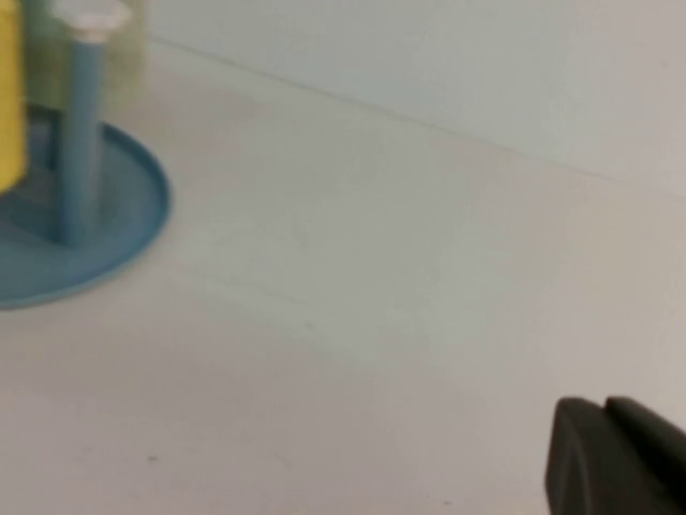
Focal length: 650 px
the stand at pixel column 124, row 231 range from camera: 15.7 in
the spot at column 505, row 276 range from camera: 18.2 in
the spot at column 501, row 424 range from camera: 14.3 in
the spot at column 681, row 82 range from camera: 21.8 in
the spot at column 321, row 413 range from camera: 13.3 in
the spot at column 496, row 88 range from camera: 22.7 in
